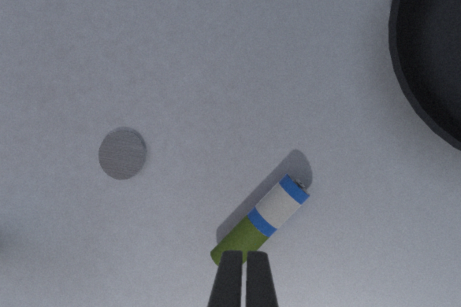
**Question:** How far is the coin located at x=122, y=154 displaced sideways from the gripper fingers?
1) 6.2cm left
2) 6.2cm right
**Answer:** 1

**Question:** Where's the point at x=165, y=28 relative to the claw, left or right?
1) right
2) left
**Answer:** 2

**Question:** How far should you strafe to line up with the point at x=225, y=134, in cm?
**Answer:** 1.2cm left

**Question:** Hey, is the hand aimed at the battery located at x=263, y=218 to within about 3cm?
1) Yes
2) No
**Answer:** 2

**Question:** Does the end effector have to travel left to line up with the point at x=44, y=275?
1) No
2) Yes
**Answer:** 2

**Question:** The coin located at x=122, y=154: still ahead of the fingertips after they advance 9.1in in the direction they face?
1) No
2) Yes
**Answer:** 1

